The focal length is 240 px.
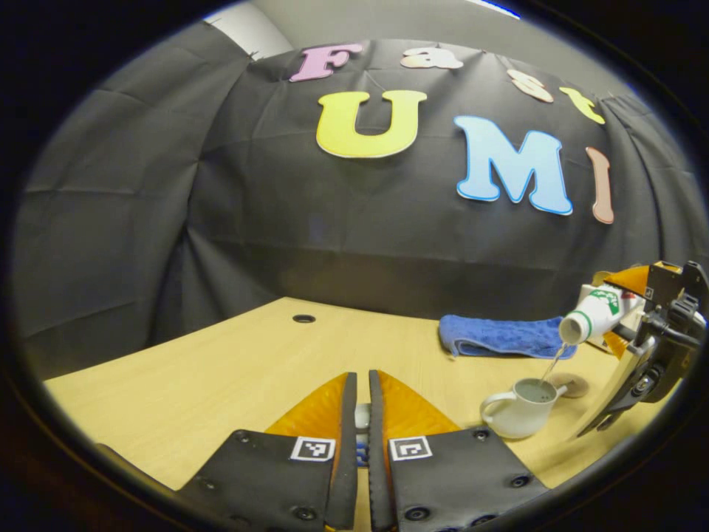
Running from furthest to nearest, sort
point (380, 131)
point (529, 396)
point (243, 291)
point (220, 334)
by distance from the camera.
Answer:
point (243, 291), point (380, 131), point (220, 334), point (529, 396)

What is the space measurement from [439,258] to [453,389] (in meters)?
0.434

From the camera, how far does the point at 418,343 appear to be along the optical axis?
503 mm

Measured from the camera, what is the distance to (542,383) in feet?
0.594

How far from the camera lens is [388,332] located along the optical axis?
0.560 m

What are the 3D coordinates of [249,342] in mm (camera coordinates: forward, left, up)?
(410, 204, -166)

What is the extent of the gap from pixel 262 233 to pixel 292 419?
0.727 meters

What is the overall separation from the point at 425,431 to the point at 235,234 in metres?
0.811

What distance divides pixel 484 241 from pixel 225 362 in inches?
27.52

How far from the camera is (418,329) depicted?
59.5 cm

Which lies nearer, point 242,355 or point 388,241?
point 242,355

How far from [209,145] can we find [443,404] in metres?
1.048

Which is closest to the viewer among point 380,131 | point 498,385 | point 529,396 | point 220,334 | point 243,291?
point 529,396

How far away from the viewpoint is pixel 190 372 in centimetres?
25.5

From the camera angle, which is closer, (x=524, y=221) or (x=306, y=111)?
(x=524, y=221)

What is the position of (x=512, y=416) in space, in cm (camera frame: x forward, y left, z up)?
(15.8, -16.5, -17.9)

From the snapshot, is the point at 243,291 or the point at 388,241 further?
the point at 243,291

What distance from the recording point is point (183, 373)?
0.246m

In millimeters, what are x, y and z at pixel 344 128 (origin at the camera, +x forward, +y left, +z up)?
(642, 36, 497)

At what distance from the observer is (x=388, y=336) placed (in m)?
0.538

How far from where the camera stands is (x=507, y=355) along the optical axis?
410mm

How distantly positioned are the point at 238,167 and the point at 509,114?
3.143 ft

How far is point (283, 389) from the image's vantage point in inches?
10.90
